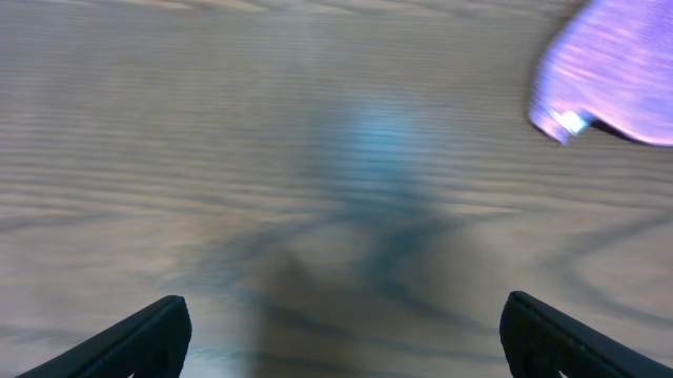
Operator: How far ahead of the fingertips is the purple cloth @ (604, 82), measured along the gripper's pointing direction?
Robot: 20.7 cm
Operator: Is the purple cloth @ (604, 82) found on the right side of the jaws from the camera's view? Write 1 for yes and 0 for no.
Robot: 1
